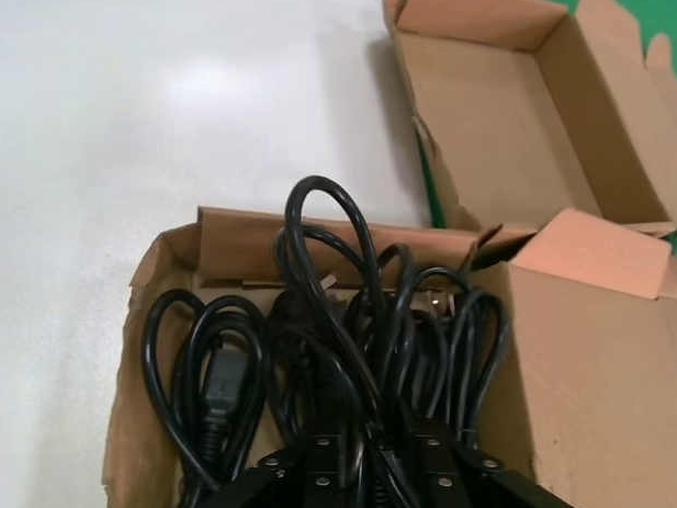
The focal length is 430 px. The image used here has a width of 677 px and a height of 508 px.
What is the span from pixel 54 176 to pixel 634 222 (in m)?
0.450

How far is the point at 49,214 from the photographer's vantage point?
27.0cm

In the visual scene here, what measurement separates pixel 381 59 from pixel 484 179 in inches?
5.79

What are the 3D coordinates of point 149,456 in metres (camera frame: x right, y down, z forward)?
(-0.089, 0.095, 0.200)

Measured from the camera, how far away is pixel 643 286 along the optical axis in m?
0.340

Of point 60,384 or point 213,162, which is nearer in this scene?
point 60,384

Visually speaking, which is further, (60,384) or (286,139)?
(286,139)

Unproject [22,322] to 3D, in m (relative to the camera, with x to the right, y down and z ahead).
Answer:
(-0.179, 0.039, 0.243)

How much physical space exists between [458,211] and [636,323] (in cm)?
18.3

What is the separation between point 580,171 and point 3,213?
463 mm

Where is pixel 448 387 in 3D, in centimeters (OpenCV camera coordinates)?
(6.2, 7.6, 24.3)

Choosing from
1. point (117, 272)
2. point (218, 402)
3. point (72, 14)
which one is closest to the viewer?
point (218, 402)

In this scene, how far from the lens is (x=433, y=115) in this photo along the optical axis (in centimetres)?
37.6

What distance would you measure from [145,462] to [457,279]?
0.199 m

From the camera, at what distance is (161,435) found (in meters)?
0.211

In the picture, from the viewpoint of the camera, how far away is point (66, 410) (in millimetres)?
231

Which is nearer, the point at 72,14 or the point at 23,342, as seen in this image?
the point at 23,342

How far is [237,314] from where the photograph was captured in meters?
0.244

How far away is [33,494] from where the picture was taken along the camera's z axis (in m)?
0.214

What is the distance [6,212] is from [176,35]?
0.189 metres

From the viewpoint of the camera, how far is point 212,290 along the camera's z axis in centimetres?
25.9

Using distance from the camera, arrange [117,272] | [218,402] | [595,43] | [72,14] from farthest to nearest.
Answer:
[595,43]
[72,14]
[117,272]
[218,402]

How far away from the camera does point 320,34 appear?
0.391 m
